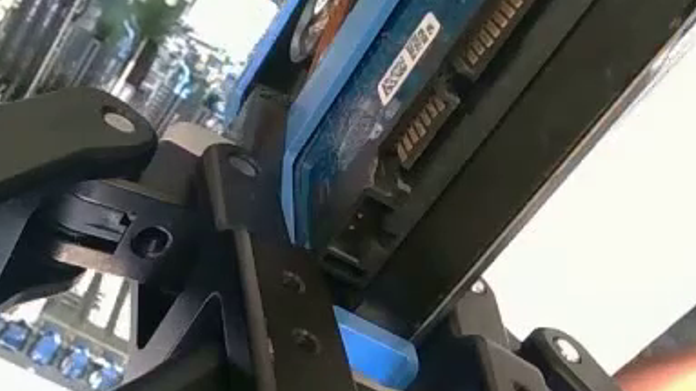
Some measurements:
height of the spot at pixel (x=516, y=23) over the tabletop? Its height is 14.1 inches.
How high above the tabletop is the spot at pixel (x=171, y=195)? Its height is 14.1 inches.
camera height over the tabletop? It's 17.8 inches up.
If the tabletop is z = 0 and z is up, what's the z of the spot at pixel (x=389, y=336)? It's 14.6 inches up.
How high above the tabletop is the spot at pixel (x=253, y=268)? Its height is 15.0 inches.
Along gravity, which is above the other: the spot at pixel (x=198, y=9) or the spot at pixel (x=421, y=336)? The spot at pixel (x=421, y=336) is higher.
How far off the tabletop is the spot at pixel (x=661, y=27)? Its height is 14.4 inches.
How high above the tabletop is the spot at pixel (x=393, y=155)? It's 14.1 inches up.
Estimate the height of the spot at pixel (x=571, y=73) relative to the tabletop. Its height is 14.4 inches.
